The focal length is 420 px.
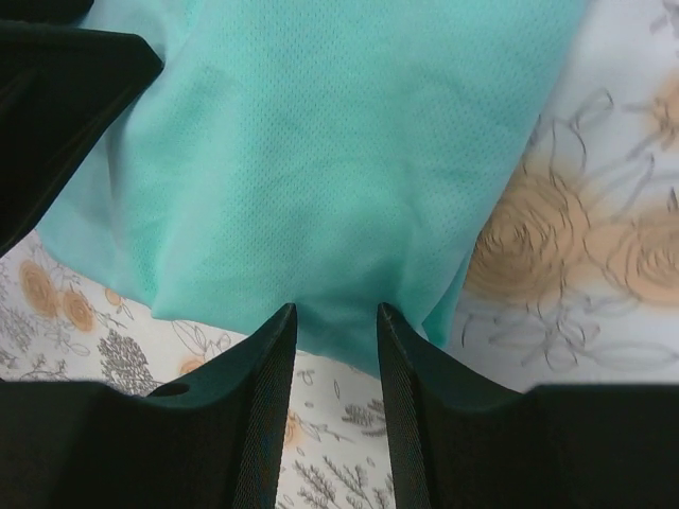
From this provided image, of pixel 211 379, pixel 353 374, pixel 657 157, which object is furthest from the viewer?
pixel 353 374

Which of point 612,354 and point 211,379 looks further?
point 612,354

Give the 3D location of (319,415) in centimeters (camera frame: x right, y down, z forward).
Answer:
(-0.9, 6.9, 18.5)

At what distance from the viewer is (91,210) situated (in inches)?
6.97

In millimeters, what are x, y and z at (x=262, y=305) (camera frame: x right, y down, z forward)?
(-28, 17, 150)

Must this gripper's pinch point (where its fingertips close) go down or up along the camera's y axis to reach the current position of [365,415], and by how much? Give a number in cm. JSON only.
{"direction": "down", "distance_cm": 4.6}

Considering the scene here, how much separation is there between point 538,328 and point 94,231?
0.181 metres

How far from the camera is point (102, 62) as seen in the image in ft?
0.407

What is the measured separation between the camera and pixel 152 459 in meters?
0.044

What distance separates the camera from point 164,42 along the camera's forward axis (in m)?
0.136

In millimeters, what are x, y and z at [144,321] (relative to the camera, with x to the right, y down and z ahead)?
(-106, 34, 225)

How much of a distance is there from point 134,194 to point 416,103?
106mm

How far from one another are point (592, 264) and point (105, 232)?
0.183 metres

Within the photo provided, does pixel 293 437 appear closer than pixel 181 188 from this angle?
No

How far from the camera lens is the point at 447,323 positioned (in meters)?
0.140

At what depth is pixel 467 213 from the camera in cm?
11.2

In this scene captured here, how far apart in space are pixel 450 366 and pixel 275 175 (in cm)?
7.7

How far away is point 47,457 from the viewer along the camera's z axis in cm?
3.0

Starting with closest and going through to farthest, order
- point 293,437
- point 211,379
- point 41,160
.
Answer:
1. point 211,379
2. point 41,160
3. point 293,437

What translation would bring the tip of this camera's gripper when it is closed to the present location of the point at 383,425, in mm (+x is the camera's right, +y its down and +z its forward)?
(19, 49, 22)

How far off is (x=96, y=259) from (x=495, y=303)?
0.572 feet

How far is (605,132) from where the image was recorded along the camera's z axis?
0.353ft

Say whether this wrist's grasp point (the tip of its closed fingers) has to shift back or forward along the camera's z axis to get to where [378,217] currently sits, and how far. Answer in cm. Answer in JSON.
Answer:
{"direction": "back", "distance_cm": 2.0}

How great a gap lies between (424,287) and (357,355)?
0.147 feet

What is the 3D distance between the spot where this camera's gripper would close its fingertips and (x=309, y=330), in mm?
14

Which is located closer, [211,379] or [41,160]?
[211,379]

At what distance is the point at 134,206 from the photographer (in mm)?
154
